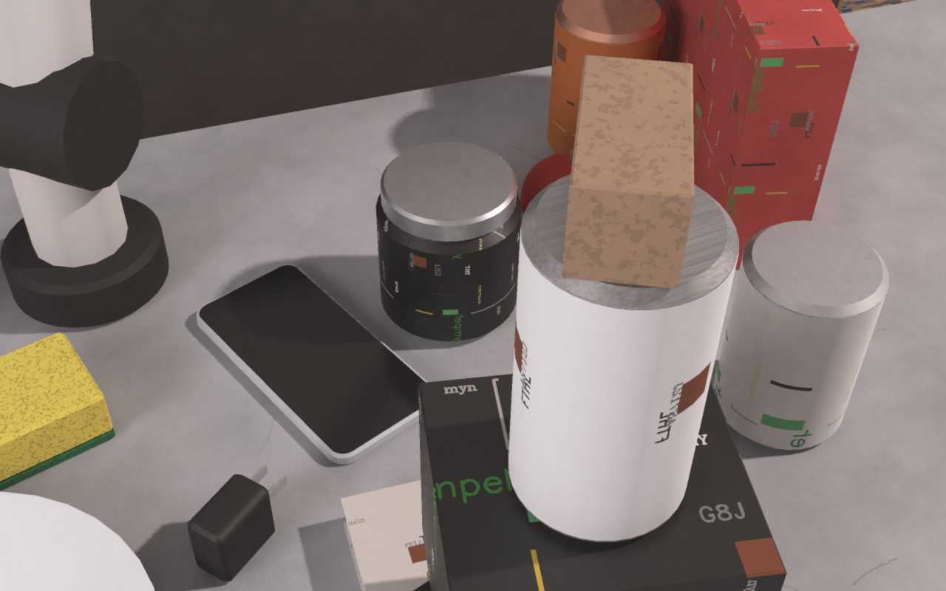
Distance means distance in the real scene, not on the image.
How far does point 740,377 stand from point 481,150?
200mm

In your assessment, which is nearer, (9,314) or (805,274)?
(805,274)

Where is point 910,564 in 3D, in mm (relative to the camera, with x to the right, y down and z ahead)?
(223, 137, 596)

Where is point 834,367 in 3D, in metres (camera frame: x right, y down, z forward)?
(0.186, 0.037, 0.601)

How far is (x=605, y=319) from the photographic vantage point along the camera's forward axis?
0.336 m

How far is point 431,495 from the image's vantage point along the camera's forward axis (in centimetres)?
44.6

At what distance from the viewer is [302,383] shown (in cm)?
67.1

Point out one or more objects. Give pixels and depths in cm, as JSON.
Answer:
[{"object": "box", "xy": [631, 173], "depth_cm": 31.4}]

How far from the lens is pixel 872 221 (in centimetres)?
79.7

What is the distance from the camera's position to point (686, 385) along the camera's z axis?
0.363m

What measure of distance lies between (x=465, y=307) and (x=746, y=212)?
18.9 cm

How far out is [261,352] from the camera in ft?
2.257

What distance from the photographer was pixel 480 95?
0.902m

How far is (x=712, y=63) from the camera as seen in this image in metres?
0.738

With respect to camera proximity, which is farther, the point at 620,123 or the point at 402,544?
the point at 402,544

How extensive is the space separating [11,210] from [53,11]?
22.9 cm

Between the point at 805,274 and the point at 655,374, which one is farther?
the point at 805,274

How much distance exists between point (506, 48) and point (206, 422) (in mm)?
740
